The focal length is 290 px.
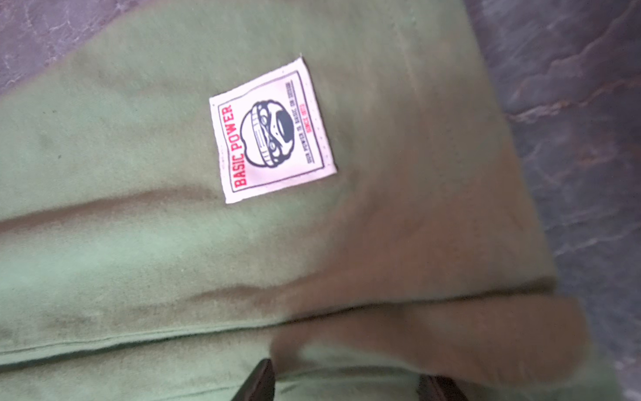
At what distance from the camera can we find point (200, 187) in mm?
114

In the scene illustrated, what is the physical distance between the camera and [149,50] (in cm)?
12.2

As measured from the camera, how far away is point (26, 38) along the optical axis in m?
0.160

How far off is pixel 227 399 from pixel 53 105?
0.450 ft

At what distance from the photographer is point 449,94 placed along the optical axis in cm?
9.0

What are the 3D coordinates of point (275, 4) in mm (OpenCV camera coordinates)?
(-15, -64, 106)

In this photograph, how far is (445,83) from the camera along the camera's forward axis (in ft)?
0.296

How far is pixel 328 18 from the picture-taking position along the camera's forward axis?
101 mm

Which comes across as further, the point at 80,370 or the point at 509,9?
the point at 80,370

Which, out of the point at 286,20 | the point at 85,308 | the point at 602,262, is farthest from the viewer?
the point at 85,308

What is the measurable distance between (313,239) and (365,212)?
2.1 cm

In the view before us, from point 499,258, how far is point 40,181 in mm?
184

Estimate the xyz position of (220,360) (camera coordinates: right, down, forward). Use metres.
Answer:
(-0.037, 0.056, 0.112)

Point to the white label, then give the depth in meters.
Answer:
(271, 131), 0.107 meters

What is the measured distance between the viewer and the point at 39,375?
13.6 cm

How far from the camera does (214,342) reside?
0.114 m

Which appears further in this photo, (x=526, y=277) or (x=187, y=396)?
(x=187, y=396)

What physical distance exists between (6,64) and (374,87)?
0.192 metres
